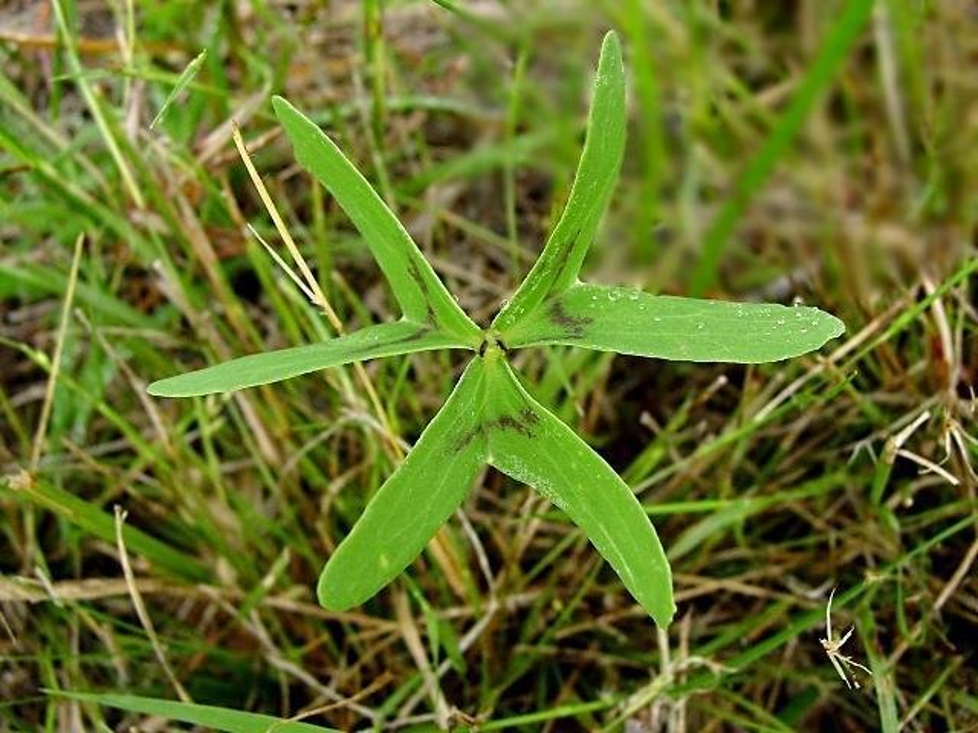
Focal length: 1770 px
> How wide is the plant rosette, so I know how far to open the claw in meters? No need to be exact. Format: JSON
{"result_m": 0.08}
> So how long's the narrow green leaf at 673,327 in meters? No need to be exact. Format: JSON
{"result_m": 0.04}
